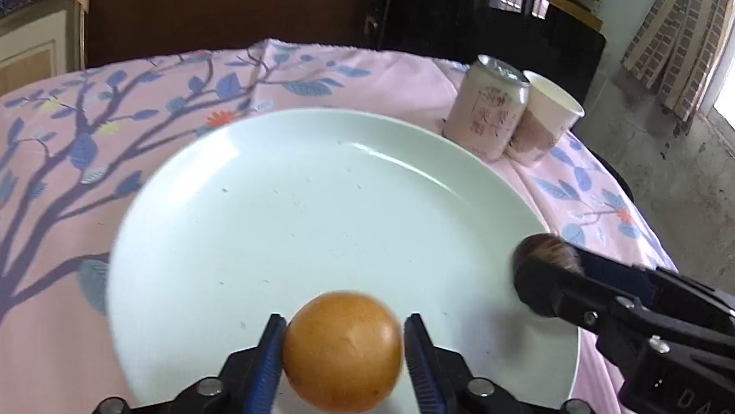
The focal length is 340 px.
- Please report the distance between the lens and the white plate.
- 0.21 m
- Compute the depth of the tan fruit @ 342,348 in camera coordinates.
- 0.10 m
- Tell me if the tan fruit @ 342,348 would slide into a 0.06 m opening without touching the sides.
- yes
